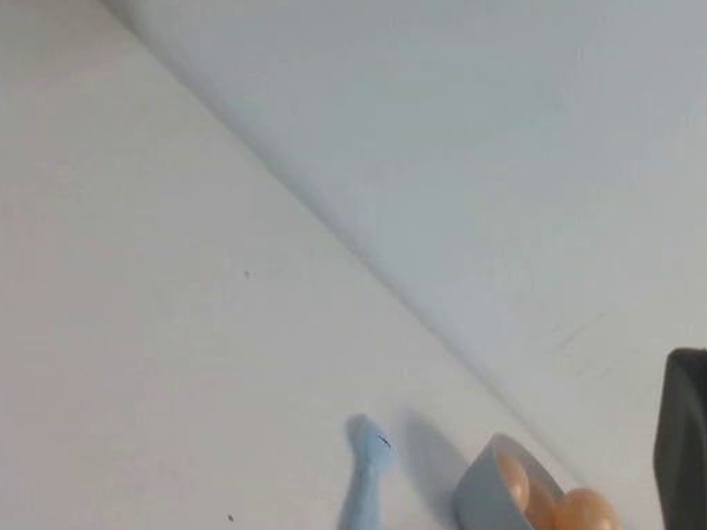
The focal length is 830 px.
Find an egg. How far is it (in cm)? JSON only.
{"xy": [586, 519], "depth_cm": 57.1}
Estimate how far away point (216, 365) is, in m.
0.461
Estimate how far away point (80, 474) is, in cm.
32.2
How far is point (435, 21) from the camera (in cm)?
72.3
